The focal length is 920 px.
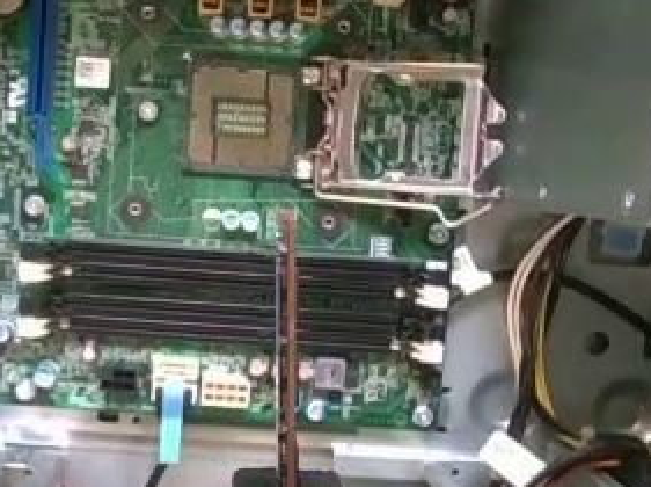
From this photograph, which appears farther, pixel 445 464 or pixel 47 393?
pixel 445 464

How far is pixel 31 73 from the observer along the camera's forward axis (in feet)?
1.09

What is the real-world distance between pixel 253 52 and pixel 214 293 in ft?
0.31

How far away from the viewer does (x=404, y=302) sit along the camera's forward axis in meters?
0.36

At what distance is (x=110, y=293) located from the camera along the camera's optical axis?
0.34 m

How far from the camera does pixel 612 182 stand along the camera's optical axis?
246 millimetres

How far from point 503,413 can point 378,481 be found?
0.06m

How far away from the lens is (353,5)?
35.1 centimetres

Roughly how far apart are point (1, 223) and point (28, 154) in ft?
0.10

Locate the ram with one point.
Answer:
[286,344]

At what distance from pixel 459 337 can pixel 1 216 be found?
18.8cm

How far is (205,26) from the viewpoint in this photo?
346 millimetres

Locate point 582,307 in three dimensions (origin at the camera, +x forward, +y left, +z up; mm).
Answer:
(382, -103, -26)

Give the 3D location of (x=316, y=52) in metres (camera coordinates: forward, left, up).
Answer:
(0.350, 0.004, 0.073)

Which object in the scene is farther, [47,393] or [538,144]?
[47,393]

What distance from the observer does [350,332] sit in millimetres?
357

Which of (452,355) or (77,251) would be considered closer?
(77,251)

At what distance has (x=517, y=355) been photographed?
1.237ft
